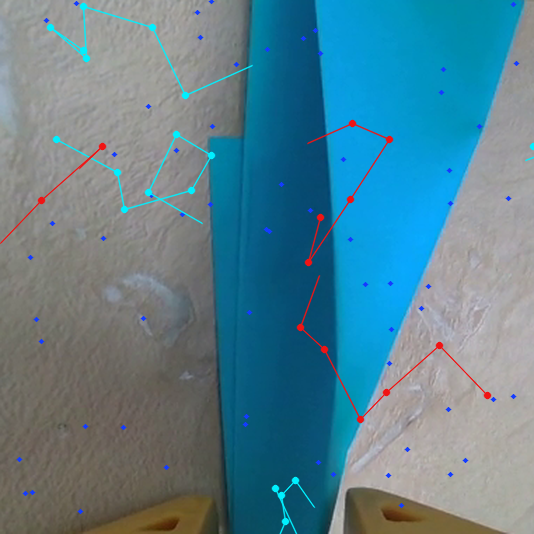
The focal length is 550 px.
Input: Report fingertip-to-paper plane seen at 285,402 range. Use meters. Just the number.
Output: 0.02
